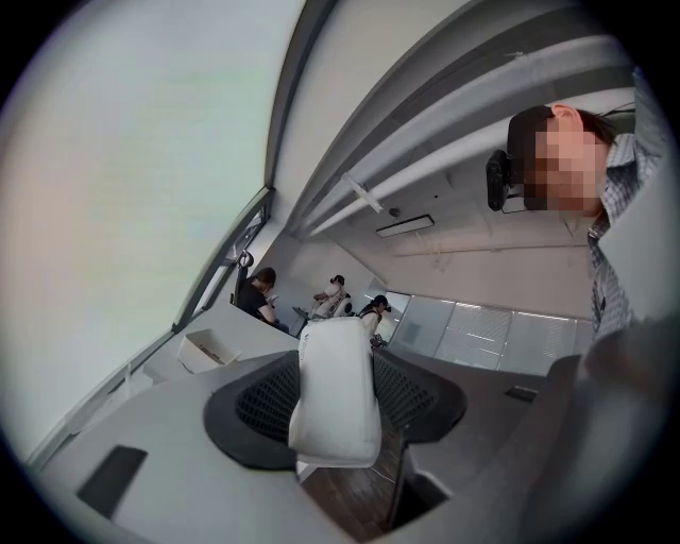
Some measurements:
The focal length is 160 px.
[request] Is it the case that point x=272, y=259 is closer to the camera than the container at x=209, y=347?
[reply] No
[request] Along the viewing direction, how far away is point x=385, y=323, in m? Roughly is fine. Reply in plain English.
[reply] Roughly 4.0 m from the viewpoint.
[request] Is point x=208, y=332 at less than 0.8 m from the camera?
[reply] Yes
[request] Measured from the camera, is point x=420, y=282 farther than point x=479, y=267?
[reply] Yes
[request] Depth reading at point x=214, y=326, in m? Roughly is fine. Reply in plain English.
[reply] 0.5 m.
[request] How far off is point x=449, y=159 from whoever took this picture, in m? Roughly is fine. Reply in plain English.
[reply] Approximately 0.6 m.
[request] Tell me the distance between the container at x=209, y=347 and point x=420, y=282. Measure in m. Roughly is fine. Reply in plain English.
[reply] Roughly 4.1 m.
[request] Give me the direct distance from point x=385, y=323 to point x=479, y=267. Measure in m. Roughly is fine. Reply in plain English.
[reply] Roughly 2.6 m in a straight line.
